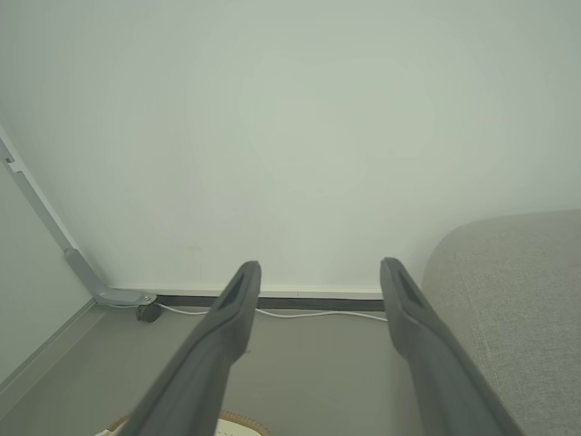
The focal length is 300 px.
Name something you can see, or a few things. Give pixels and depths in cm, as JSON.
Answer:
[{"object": "seat", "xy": [565, 327], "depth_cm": 21.9}]

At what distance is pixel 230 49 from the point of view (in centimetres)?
53.7

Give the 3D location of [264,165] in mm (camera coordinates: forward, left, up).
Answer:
(628, 54, 108)

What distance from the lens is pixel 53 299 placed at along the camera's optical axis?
0.835 metres

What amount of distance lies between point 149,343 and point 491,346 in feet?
2.769

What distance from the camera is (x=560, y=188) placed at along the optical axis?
1.597ft

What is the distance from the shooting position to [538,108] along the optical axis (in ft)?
1.451

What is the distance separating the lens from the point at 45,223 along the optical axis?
835 millimetres

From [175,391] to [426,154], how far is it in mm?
560

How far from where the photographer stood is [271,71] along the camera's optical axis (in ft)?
1.757

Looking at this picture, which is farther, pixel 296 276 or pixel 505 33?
pixel 296 276

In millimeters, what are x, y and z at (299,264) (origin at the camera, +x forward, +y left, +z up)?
(741, -21, -116)

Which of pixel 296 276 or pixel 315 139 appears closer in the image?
pixel 315 139

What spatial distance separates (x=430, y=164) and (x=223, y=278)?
0.602 m

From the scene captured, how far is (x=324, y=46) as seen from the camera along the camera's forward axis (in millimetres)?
494

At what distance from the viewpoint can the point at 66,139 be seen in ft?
2.384

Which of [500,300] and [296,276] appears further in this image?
[296,276]

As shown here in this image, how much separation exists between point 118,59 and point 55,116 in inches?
9.06
